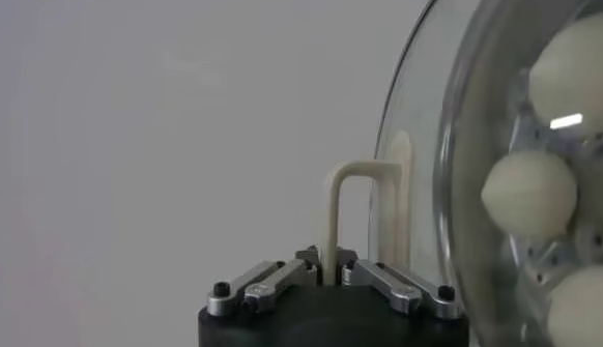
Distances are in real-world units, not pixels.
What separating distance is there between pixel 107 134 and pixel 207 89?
0.175 m

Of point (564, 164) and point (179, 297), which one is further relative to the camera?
point (179, 297)

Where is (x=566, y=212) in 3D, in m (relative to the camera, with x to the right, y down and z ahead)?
(0.195, 0.029, 0.243)

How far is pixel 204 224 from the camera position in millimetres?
517

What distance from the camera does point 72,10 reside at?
56.4 centimetres

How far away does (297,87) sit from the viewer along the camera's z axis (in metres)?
0.530

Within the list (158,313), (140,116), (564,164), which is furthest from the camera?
(140,116)

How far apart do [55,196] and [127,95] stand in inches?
7.63

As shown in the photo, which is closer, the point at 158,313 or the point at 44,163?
the point at 158,313

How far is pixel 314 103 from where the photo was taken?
527 millimetres

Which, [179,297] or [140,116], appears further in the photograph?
[140,116]

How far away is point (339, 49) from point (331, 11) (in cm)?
6.2

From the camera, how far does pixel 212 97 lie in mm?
543

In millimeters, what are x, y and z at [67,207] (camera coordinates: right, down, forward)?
(-365, 53, 539)

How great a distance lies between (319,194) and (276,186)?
6.7 centimetres

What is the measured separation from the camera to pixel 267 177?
521mm

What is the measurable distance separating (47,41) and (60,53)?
0.030m

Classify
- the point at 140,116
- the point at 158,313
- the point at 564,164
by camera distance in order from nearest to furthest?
the point at 564,164
the point at 158,313
the point at 140,116

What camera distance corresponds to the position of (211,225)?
1.694 feet

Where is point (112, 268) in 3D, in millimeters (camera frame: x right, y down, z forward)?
(-284, 143, 519)

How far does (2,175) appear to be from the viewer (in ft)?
1.813

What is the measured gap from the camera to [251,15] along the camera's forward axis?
0.533m

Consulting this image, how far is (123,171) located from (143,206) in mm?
66
